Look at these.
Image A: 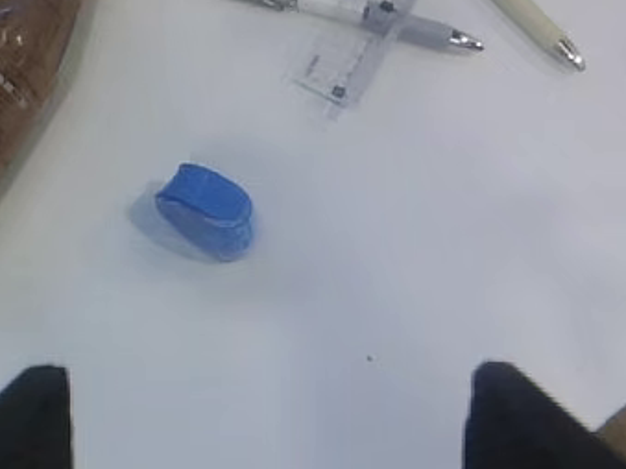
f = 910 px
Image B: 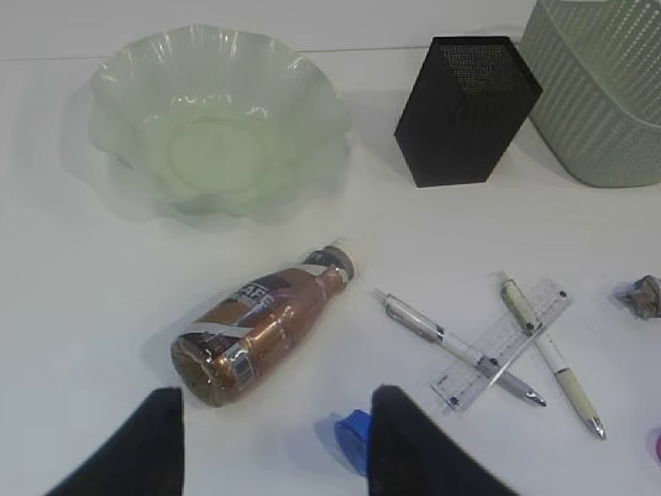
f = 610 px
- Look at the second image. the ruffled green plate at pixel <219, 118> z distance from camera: 0.573 meters.
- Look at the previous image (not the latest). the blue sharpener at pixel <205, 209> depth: 0.331 meters.
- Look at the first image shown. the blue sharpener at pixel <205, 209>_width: 0.039 meters.
